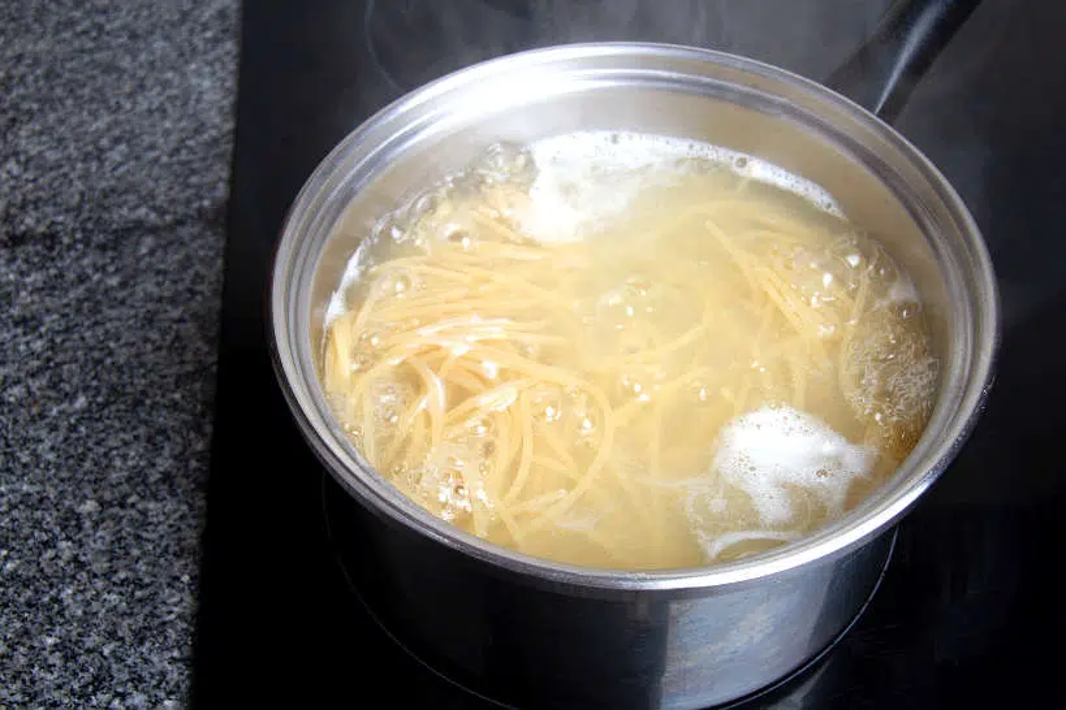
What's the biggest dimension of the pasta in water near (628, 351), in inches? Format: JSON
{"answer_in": 7.5}
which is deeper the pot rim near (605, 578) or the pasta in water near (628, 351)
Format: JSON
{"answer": "pasta in water"}
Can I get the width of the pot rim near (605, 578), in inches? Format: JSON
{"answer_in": 7.5}
